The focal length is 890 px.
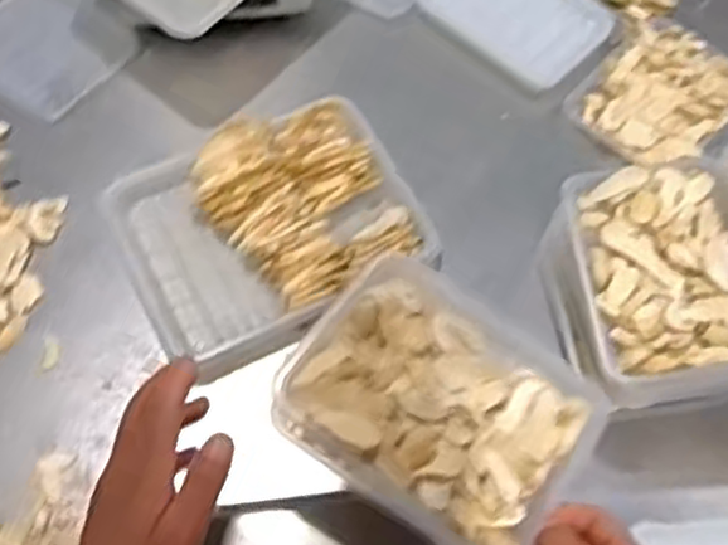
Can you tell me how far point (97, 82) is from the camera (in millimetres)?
921

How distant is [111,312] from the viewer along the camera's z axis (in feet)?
2.61

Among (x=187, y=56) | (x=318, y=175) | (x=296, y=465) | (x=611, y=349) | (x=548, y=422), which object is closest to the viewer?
(x=548, y=422)

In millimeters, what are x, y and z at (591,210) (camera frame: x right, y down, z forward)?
(186, -51, 721)

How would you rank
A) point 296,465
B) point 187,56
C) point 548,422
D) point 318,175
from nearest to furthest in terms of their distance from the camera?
point 548,422 < point 296,465 < point 318,175 < point 187,56

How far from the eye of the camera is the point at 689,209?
27.99 inches

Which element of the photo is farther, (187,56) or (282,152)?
(187,56)

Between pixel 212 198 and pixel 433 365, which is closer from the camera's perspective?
pixel 433 365

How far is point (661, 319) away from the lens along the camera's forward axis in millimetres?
672

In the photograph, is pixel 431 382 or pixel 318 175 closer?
pixel 431 382

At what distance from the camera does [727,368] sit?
669 mm

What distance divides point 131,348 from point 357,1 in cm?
45.2

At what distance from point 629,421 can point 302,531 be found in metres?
0.32

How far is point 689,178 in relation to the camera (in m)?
0.72

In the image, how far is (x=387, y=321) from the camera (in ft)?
1.88

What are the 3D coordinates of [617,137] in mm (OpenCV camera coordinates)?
(257, -136, 890)

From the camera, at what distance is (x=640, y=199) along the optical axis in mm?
714

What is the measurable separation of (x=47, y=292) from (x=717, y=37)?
2.450ft

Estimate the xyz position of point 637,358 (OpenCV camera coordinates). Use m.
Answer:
(0.207, 0.065, 0.669)

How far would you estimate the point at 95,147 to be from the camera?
0.90 m

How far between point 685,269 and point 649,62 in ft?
1.09

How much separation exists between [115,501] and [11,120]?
1.782 ft

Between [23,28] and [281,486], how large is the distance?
564 millimetres
